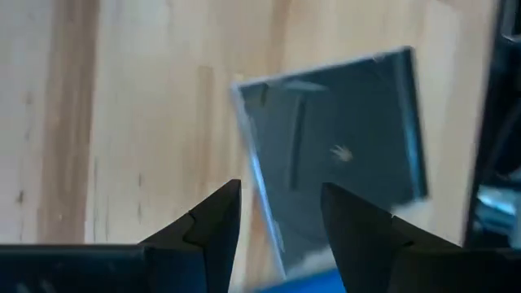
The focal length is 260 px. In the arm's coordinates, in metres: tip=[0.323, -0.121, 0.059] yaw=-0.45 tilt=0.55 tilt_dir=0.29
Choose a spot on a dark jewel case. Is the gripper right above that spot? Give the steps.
Dark jewel case: pixel (342, 155)
Where the gripper would land: (241, 181)
Gap right in the picture ≈ 0.077 m
Gap up in the picture ≈ 0.016 m
Picture right, in the arm's axes = (cos(yaw), sin(yaw)) = (cos(-0.45), sin(-0.45)) = (0.900, -0.435)
Picture up, in the arm's axes = (-sin(yaw), cos(yaw)) = (0.435, 0.900)
Move = gap right · picture right + gap up · picture up = 0.077 · (0.900, -0.435) + 0.016 · (0.435, 0.900) = (0.076, -0.019) m
Target = tip + move = (0.323, -0.121) + (0.076, -0.019) = (0.399, -0.140) m
Distance to move = √(0.076² + (-0.019)²) = 0.078 m
Lined up (within 0.02 m)? 0.078 ≥ 0.02, so no
